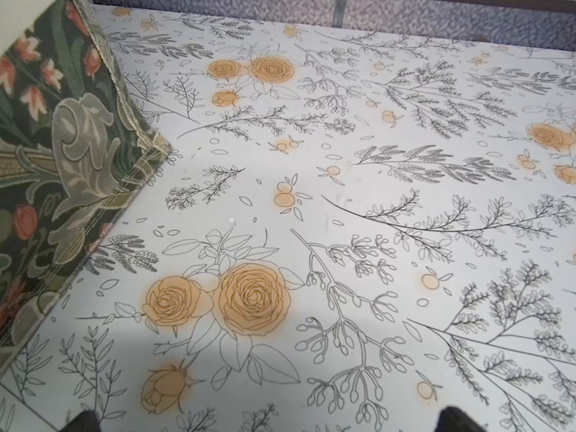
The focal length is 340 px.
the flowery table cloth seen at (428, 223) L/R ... right
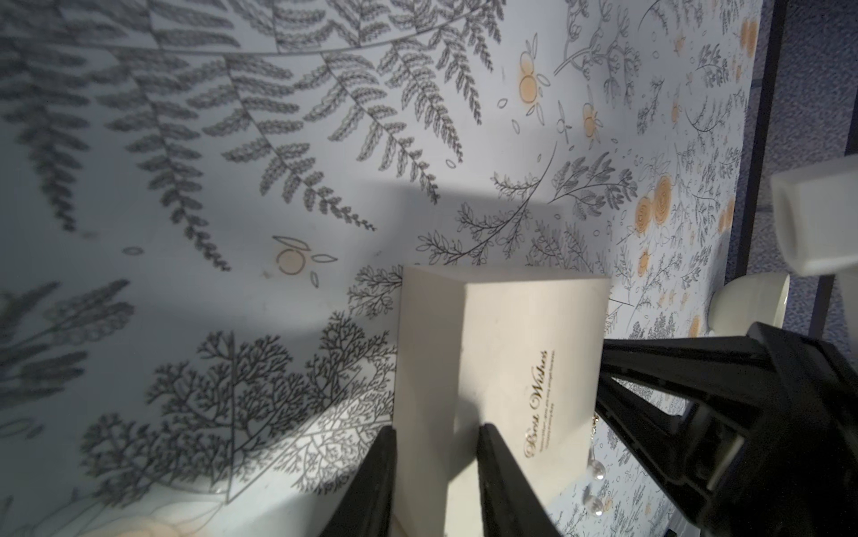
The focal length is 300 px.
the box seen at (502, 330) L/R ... right
